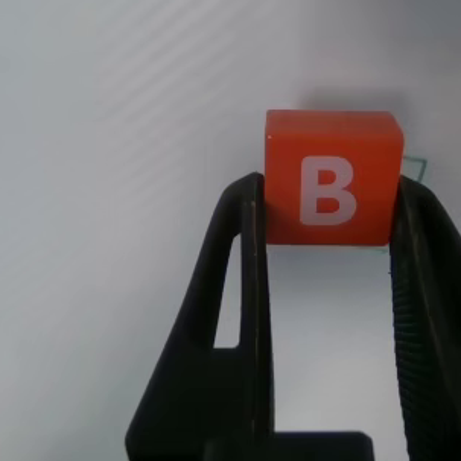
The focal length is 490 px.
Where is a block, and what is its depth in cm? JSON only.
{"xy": [332, 165], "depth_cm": 10.9}
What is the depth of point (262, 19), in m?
0.133
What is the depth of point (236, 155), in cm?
15.5
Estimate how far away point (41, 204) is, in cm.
16.8
